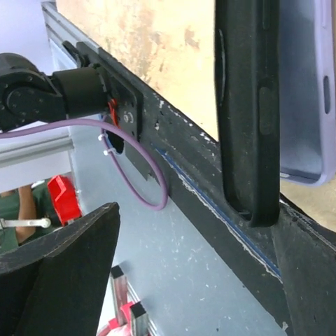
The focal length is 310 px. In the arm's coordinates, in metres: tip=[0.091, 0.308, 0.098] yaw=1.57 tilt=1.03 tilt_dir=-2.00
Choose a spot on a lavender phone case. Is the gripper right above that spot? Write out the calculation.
Lavender phone case: at (307, 84)
Where the gripper would land: (297, 183)
Gap right in the picture ≈ -0.005 m, ignoring height (the point only appears right of the landing spot because of the viewpoint)
Gap up in the picture ≈ 0.059 m
Picture right, in the arm's axes = (cos(yaw), sin(yaw)) = (cos(1.57), sin(1.57)) = (0.001, 1.000)
Picture up, in the arm's axes = (-sin(yaw), cos(yaw)) = (-1.000, 0.001)
Move = gap right × picture right + gap up × picture up = -0.005 × (0.001, 1.000) + 0.059 × (-1.000, 0.001) = (-0.059, -0.005) m
New position = tip + move = (0.091, 0.308) + (-0.059, -0.005) = (0.032, 0.303) m
Length of the move = √((-0.059)² + (-0.005)²) = 0.059 m
Lined up (within 0.02 m)? 0.059 ≥ 0.02, so no
